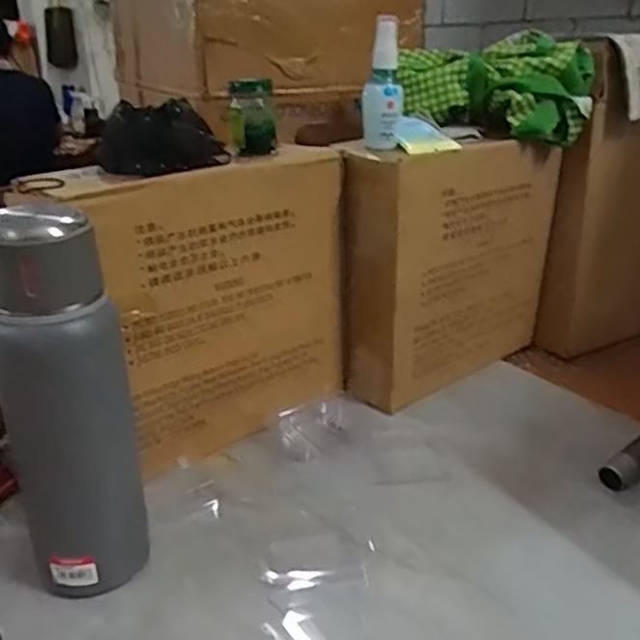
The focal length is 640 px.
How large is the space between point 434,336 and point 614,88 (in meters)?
0.351

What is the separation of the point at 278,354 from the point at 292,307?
0.050 metres

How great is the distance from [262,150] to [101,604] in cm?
42.0

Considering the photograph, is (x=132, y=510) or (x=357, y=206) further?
(x=357, y=206)

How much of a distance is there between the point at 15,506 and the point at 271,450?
9.07 inches

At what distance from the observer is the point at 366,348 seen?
68.5cm

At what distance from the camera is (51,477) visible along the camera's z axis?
48.7cm

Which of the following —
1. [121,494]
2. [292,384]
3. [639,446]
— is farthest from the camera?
[292,384]

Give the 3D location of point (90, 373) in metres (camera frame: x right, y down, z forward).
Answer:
(-0.157, 0.037, 0.435)

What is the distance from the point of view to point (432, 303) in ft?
2.252

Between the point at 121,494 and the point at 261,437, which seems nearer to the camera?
the point at 121,494

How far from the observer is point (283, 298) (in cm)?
63.5

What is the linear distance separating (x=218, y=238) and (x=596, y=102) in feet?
1.534

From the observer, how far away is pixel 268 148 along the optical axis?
62.8cm

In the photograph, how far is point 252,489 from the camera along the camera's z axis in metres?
0.578

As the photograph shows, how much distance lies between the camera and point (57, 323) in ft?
1.255

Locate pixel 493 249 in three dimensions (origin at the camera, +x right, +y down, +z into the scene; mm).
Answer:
(199, -80, 731)

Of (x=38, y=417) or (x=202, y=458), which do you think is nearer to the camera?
(x=38, y=417)

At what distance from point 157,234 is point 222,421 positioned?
0.206m

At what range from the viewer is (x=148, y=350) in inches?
21.70

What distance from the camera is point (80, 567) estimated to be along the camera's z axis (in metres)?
0.452

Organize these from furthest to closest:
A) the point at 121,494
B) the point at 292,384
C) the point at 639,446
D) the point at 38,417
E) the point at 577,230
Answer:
the point at 577,230 > the point at 292,384 > the point at 639,446 > the point at 121,494 > the point at 38,417

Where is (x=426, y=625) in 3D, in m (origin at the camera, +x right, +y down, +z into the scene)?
(0.074, 0.211, 0.439)
